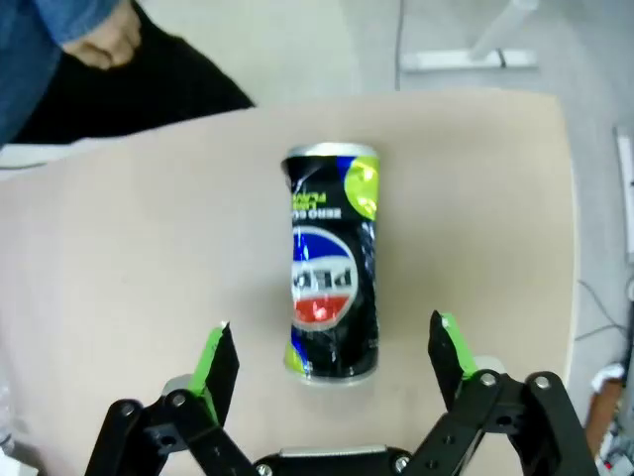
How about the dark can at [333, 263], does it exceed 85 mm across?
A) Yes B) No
B
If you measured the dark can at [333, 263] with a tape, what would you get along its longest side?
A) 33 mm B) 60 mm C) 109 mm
C
